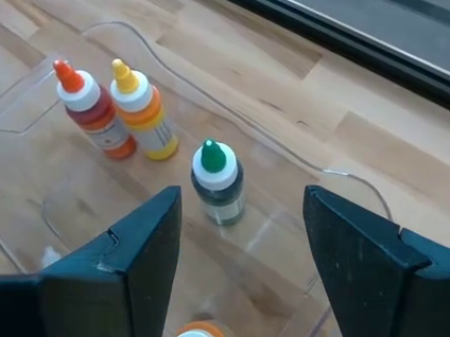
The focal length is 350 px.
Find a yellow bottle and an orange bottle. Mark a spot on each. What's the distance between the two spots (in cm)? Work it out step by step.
Yellow bottle: pixel (137, 98), depth ≈ 23.9 cm
Orange bottle: pixel (87, 101), depth ≈ 24.9 cm
Gap in the image plane ≈ 3.8 cm
Depth gap = 24.9 - 23.9 = 1.0 cm
Straight-line distance = √(gap in the image plane² + depth gap²) = √(3.8² + 1.0²) = 3.9 cm
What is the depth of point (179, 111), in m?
0.35
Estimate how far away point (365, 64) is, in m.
0.34
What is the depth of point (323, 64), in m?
0.35
